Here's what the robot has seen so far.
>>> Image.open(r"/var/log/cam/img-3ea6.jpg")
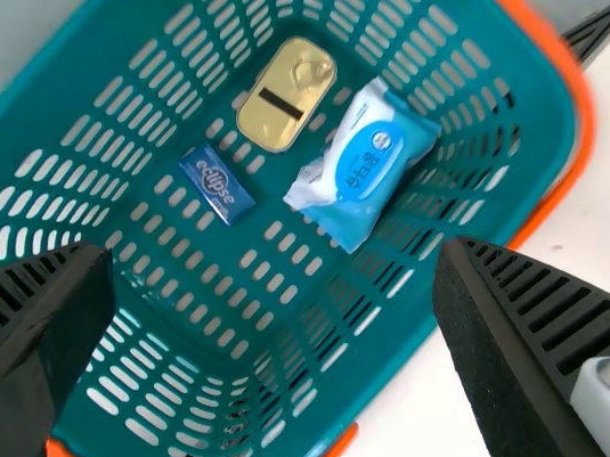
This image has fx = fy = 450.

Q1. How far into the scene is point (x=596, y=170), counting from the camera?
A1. 31.9 centimetres

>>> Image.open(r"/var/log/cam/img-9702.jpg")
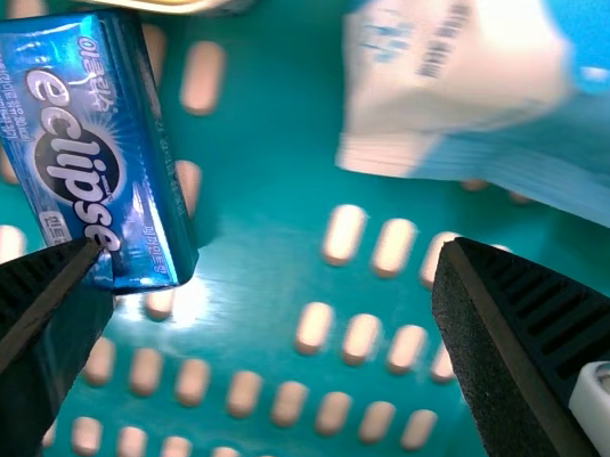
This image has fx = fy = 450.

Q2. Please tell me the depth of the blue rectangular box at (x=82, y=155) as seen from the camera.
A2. 11.3 centimetres

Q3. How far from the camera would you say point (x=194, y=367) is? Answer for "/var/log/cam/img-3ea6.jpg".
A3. 41.8 centimetres

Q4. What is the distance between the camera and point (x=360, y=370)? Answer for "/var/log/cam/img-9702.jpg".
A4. 17.1 centimetres

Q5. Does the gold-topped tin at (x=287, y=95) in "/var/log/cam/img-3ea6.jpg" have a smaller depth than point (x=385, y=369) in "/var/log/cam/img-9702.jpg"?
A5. nope

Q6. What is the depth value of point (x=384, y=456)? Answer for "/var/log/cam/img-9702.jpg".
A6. 18.6 centimetres

